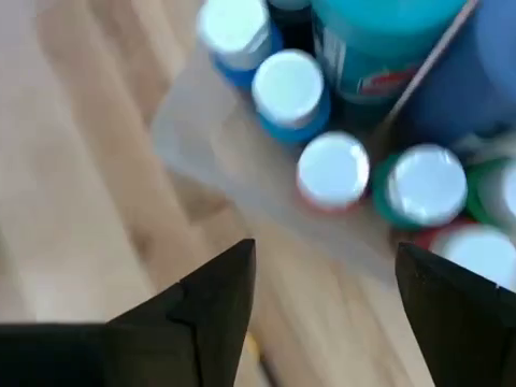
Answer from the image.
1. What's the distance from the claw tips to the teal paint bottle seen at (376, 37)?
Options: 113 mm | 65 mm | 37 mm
65 mm
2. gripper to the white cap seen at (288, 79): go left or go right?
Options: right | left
left
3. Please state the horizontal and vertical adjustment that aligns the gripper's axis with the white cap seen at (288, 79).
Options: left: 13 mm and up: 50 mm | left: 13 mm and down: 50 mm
left: 13 mm and up: 50 mm
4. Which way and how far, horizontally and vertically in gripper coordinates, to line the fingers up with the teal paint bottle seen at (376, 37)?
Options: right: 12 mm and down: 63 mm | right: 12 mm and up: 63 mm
right: 12 mm and up: 63 mm
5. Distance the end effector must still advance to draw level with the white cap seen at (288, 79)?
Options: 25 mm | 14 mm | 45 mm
45 mm
